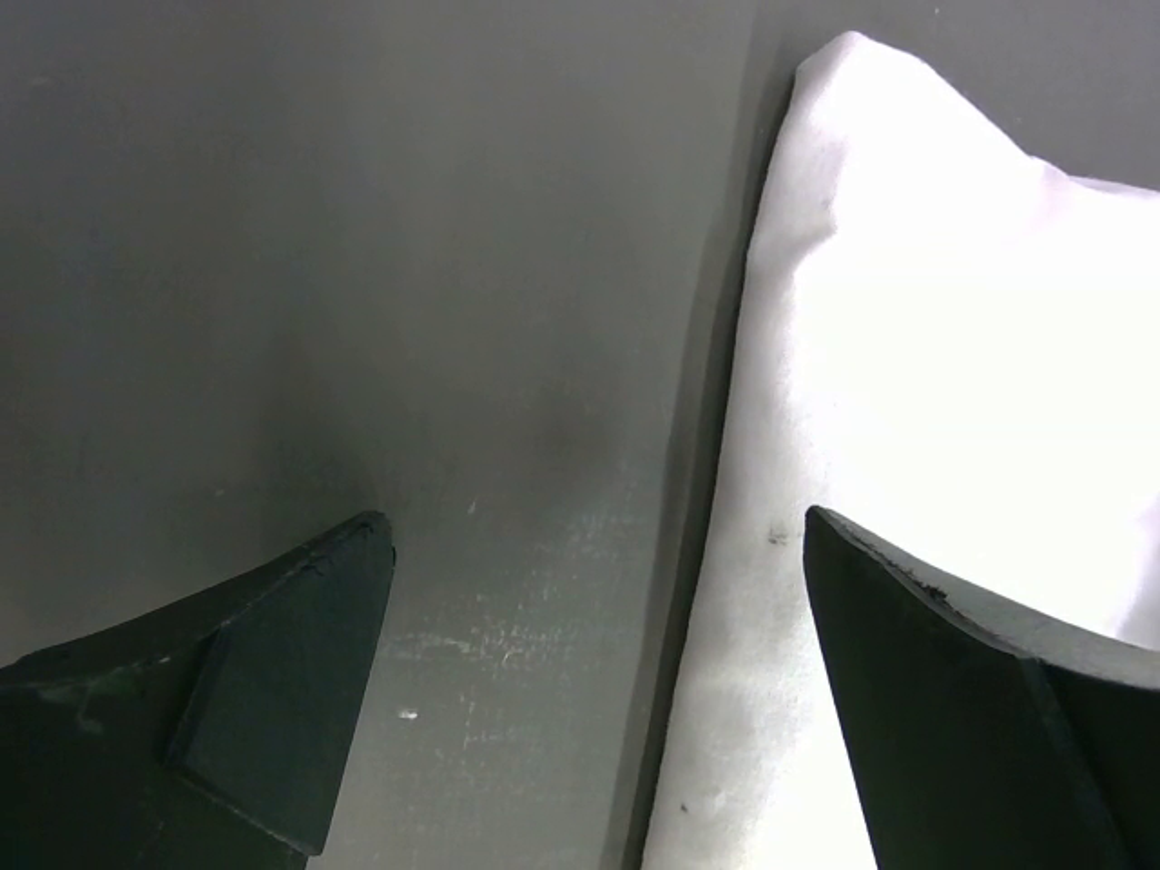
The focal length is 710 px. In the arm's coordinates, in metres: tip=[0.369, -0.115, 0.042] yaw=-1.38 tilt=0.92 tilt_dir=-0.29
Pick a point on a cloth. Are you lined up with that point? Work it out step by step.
Cloth: pixel (948, 363)
Spot straight below the gripper: (537, 507)
Error right in the image ≈ 0.112 m
Error up in the image ≈ 0.035 m
Image right, in the arm's axes = (cos(yaw), sin(yaw)) = (cos(-1.38), sin(-1.38)) = (0.190, -0.982)
Image up, in the arm's axes = (-sin(yaw), cos(yaw)) = (0.982, 0.190)
Move = error right × image right + error up × image up = 0.112 × (0.190, -0.982) + 0.035 × (0.982, 0.190) = (0.056, -0.103) m
Target = tip + move = (0.369, -0.115) + (0.056, -0.103) = (0.425, -0.218) m
Length of the move = √(0.056² + (-0.103)²) = 0.117 m
Lined up (within 0.02 m)? 0.117 ≥ 0.02, so no
